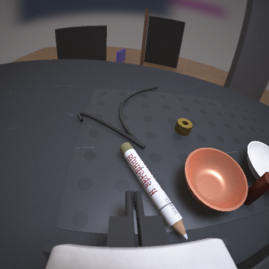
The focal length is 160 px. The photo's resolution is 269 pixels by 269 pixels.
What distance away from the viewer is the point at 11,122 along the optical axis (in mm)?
233

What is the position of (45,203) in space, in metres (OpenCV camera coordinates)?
(-0.097, 0.075, 0.139)

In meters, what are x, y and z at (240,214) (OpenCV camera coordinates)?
(0.135, 0.097, 0.146)

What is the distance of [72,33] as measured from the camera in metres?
1.872

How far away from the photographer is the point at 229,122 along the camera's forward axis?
296 millimetres

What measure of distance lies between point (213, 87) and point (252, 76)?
1129mm

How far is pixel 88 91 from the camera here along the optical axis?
331 millimetres

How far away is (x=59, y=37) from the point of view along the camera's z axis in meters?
1.936

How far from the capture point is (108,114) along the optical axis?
26.6 cm

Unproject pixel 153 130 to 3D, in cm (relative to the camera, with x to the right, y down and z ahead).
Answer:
(3.0, -0.6, 24.4)

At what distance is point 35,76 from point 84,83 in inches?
7.94

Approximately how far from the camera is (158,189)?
152mm

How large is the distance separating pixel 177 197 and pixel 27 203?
6.79 inches

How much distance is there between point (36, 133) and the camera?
21.8 centimetres

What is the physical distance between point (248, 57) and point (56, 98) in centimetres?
148.8

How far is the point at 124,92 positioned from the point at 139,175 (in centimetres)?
21.7

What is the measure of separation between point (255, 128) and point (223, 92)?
17.1 cm

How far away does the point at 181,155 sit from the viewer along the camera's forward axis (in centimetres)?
21.2
